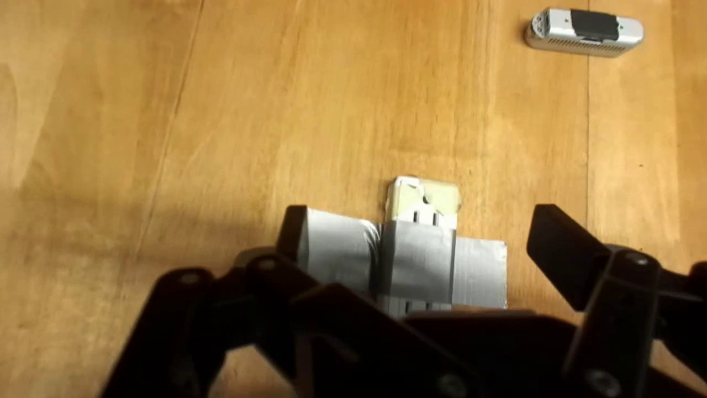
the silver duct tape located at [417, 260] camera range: 10.1 in.
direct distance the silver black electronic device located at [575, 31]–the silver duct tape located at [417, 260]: 8.7 in.
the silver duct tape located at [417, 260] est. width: 1.8 in.
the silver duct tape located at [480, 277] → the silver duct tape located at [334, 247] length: 4.2 in.
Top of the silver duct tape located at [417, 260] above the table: 1.1 in.
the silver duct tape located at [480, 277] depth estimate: 11.3 in.
